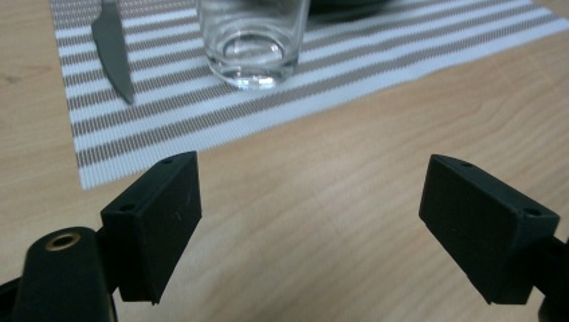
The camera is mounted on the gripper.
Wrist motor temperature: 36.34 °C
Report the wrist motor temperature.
The wrist motor temperature is 36.34 °C.

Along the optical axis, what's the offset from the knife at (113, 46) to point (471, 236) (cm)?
Around -12.9 cm.

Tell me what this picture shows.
A clear glass and a grey knife sit on a striped placemat on a wooden-looking table, with two black gripper fingers in the foreground.

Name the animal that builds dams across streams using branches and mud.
The beaver

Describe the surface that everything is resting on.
It is a light brown tabletop with a wood-grain look.

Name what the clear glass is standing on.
A striped placemat

